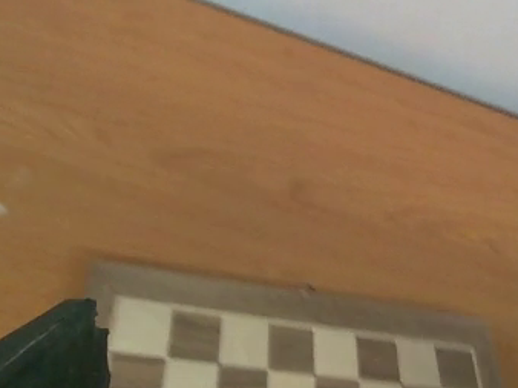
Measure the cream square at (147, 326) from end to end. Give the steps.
Actual span ≈ 3.4 cm
Opposite edges: (110, 323), (170, 329)
Span in pixels = sqrt((170 - 110)^2 + (329 - 323)^2) = 60 px
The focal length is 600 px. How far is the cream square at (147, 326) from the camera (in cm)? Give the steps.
Depth = focal length * actual span / span in pixels = 600 * 3.4 / 60 = 34.0 cm
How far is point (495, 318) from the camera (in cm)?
49.3
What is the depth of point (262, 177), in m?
0.490
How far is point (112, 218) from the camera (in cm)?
41.2
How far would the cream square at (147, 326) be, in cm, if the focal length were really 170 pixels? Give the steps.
Depth = focal length * actual span / span in pixels = 170 * 3.4 / 60 = 9.6 cm
